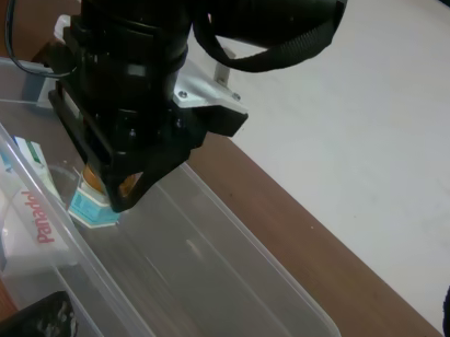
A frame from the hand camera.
remaining fingertip advance to the container located at <195, 309>:
0.17 m
the container located at <195, 309> left-right relation to gripper:
Left
